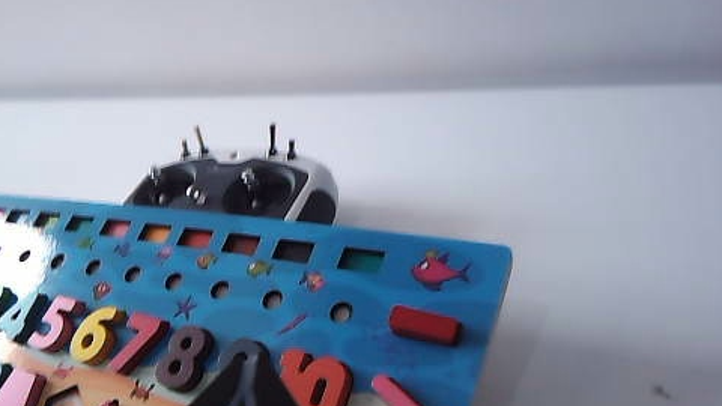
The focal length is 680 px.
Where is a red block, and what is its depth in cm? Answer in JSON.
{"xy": [412, 324], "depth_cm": 34.1}
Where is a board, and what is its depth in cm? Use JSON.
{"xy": [72, 324], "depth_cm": 42.6}
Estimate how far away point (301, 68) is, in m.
0.697
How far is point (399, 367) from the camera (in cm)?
34.5
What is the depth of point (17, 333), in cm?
43.8
